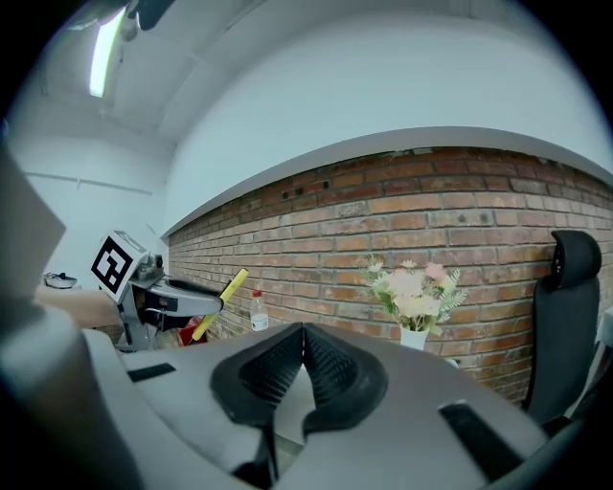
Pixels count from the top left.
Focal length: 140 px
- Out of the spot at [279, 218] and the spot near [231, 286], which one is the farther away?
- the spot at [279, 218]
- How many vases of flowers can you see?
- Just one.
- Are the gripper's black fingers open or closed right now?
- The gripper looks closed, with its finger tips touching.
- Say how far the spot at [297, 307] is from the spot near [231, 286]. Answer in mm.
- 405 millimeters
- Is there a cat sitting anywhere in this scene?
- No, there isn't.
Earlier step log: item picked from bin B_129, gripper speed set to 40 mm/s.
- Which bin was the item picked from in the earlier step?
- The item was picked from bin B_129.
